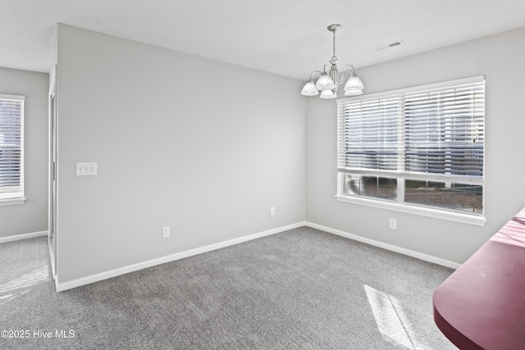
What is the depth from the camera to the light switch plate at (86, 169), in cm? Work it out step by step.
Opposite edges: (75, 169), (97, 168)
True size across the line of sight ≈ 21.8 cm
Size in the image = sqrt((97 - 75)^2 + (169 - 168)^2) = 22 px
Focal length ≈ 290 px
Distance from the camera = focal length * true size / size in the image = 290 * 21.8 / 22 = 287.4 cm
